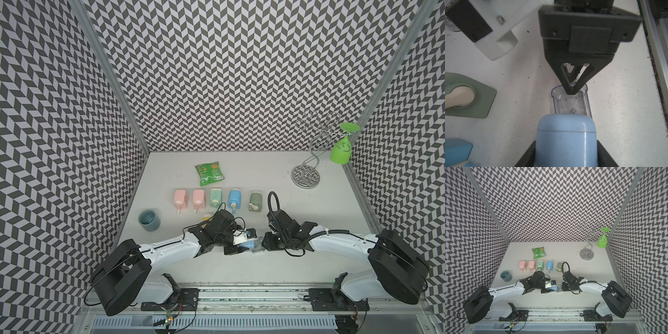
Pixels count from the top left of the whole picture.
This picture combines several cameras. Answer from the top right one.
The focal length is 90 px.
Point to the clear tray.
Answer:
[571, 104]

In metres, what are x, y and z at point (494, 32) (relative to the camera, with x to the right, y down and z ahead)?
(-0.055, -0.043, 0.090)

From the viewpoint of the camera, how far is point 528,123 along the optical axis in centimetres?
16.5

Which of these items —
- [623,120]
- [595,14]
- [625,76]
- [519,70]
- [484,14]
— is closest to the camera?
[595,14]

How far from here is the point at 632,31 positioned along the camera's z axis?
63 mm

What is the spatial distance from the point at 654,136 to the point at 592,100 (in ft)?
0.313

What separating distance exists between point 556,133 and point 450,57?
14.75 inches

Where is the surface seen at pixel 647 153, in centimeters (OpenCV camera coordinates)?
(12.6, 9.1, 11.8)

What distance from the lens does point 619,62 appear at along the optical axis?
0.173 m

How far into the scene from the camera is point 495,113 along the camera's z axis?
0.610 ft

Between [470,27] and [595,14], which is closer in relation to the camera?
[595,14]

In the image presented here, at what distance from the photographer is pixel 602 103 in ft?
0.501

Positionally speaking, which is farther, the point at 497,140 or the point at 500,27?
the point at 497,140

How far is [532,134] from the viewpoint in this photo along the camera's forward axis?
0.515 feet

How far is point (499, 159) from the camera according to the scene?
0.155m

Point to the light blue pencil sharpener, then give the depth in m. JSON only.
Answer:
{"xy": [565, 126], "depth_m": 0.070}

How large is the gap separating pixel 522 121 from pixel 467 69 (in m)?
0.203

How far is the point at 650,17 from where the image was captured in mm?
191
